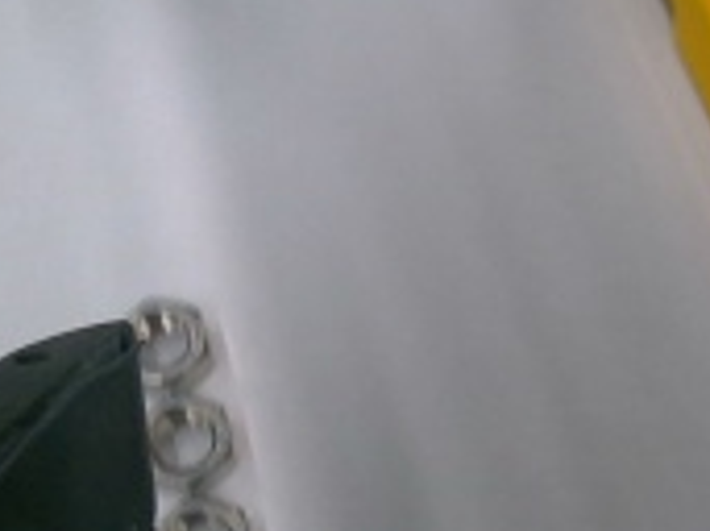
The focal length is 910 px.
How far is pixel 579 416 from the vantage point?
0.226 meters

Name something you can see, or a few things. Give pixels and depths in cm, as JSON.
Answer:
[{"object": "nuts", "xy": [188, 450], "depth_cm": 22.1}]

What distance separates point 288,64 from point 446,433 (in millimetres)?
118

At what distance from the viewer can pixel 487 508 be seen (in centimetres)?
21.6

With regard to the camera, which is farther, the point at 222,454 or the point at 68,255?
the point at 68,255

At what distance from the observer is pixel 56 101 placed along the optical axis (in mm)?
262

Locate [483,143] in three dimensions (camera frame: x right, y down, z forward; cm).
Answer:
(3.8, -3.6, 26.1)

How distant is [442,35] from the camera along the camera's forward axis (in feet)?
0.911

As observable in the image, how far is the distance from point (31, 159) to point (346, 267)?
0.088 metres

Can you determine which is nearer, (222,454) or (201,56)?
(222,454)

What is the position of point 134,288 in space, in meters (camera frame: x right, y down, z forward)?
(-0.054, 0.006, 0.238)

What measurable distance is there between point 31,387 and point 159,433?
0.478ft

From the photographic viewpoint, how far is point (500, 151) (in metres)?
0.261

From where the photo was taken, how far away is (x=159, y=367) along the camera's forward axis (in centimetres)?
22.9

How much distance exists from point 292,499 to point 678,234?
13.0cm

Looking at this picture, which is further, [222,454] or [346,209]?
[346,209]

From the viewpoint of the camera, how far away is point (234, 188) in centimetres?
25.2

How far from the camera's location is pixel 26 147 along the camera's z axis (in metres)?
0.255
